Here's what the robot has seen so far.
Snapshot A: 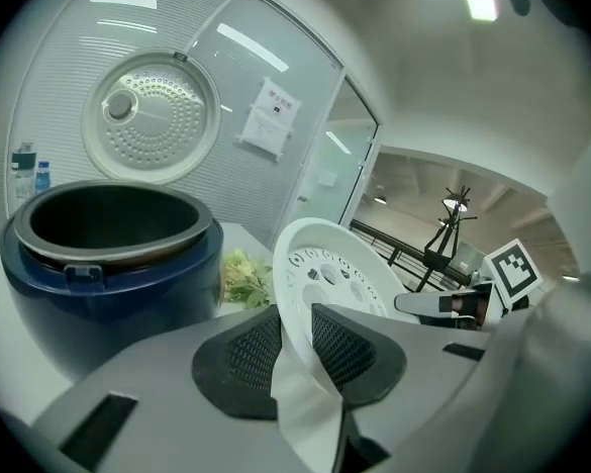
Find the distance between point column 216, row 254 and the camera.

It's roughly 145 mm from the lens.

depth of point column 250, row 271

Roughly 374 mm from the viewpoint.

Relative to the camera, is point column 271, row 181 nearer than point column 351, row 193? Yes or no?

Yes

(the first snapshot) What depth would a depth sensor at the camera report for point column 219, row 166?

Point column 219, row 166 sits about 862 mm away.

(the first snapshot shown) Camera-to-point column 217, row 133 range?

Somewhere near 259 mm.

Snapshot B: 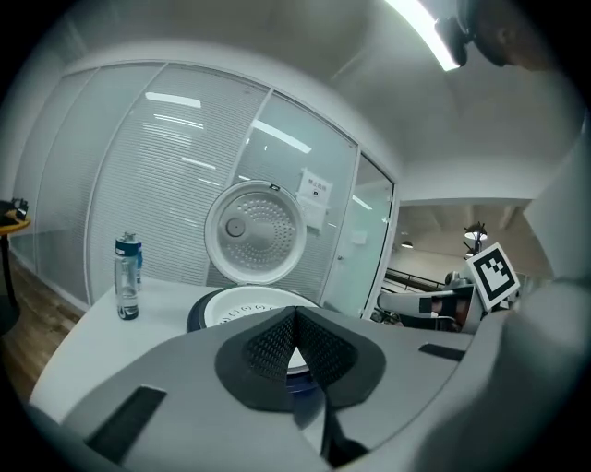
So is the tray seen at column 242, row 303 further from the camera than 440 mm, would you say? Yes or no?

No

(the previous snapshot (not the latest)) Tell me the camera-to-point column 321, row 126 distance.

1106 mm or so.

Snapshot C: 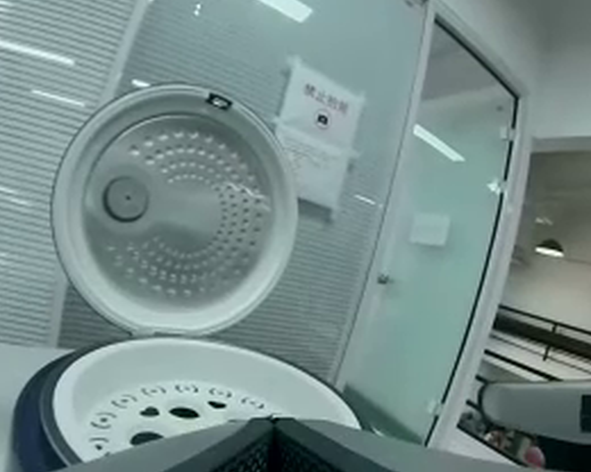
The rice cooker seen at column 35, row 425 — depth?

Roughly 153 mm.

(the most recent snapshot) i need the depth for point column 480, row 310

I'd say 1857 mm.

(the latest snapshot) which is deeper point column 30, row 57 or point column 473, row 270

Farther: point column 473, row 270

